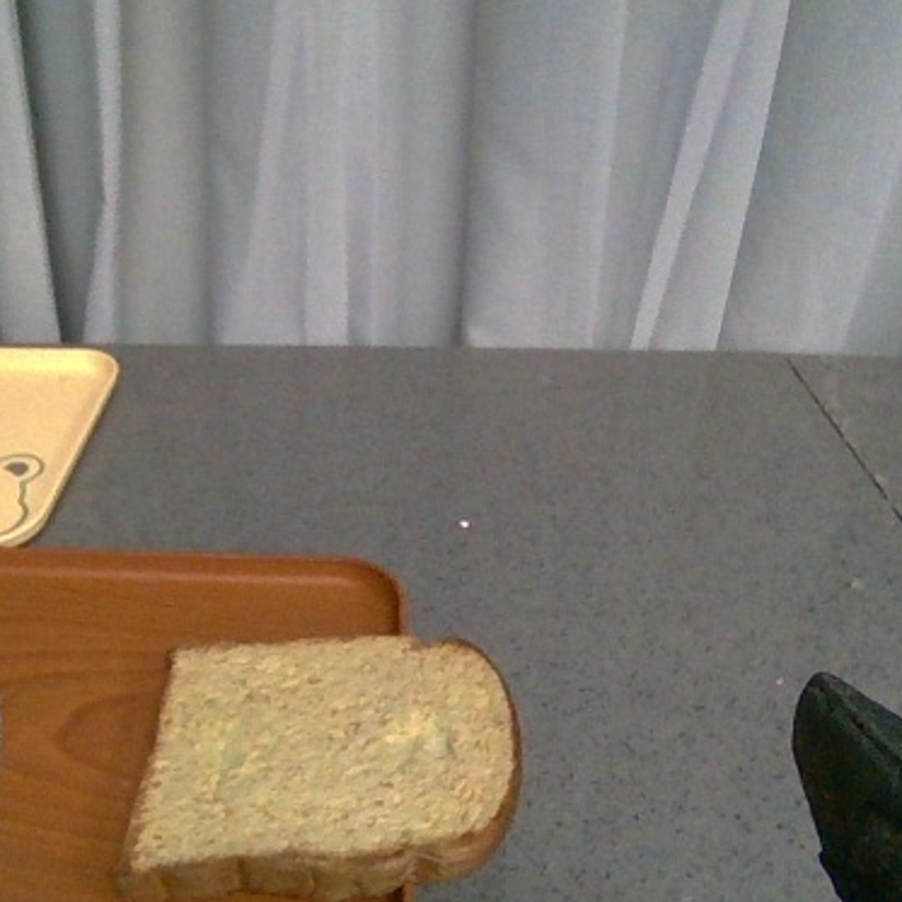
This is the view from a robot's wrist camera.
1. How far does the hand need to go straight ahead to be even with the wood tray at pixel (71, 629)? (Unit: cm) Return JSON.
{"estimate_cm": 29.1}
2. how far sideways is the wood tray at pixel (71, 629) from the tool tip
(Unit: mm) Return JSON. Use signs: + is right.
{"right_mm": -128}
